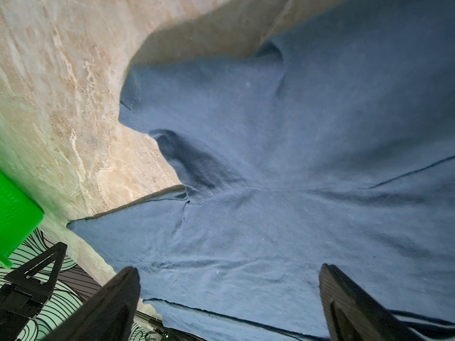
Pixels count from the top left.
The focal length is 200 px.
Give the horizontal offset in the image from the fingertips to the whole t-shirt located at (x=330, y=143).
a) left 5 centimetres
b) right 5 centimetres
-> b)
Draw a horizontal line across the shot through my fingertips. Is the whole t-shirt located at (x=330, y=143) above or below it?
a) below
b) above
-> b)
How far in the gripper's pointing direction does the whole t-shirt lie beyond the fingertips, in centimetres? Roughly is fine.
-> 3 centimetres
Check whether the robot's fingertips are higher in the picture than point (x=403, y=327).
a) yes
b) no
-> a)
